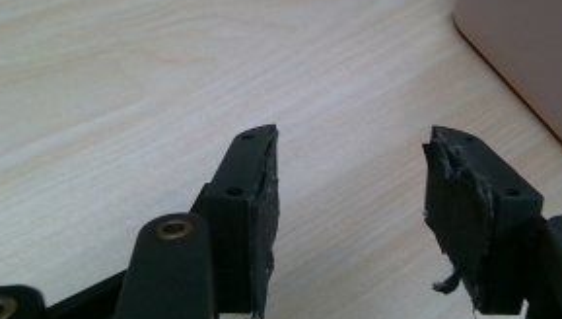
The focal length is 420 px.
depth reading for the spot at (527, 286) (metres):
0.073
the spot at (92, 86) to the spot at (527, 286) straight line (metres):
0.159
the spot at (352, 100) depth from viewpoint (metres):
0.173
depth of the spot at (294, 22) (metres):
0.189
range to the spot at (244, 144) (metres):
0.095
